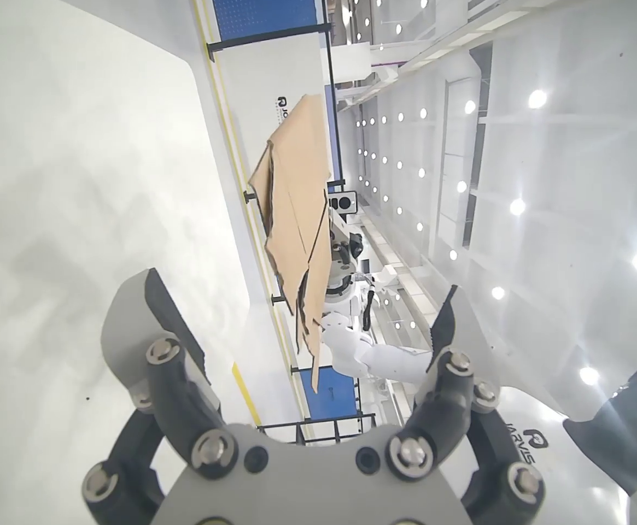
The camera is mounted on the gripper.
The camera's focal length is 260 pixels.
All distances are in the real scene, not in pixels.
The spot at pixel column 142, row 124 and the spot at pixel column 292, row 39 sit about 2.88 m from each other.
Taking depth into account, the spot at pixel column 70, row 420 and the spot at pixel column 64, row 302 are 0.09 m apart.
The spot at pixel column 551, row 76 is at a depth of 3.50 m.
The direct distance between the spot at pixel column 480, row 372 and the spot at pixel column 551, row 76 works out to 5.39 m.
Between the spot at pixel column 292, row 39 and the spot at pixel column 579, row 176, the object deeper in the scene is the spot at pixel column 579, row 176.
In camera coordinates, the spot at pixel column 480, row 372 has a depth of 0.08 m.
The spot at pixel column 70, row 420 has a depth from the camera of 0.19 m.
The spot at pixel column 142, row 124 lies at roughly 0.35 m from the camera.
